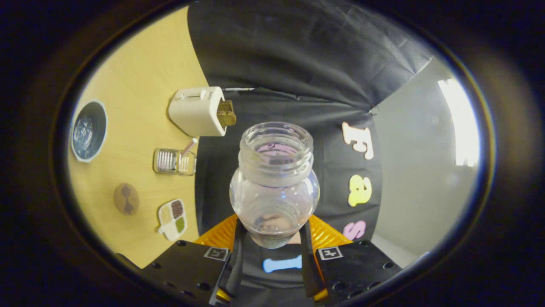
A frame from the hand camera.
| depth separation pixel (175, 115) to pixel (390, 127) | 0.627 m |
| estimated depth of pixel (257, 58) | 0.553 m |
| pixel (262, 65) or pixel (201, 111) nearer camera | pixel (201, 111) |
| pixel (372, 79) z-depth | 0.633 m |
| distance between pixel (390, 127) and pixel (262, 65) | 1.222 m |
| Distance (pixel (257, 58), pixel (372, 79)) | 0.768 m |
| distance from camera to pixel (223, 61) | 0.547 m |
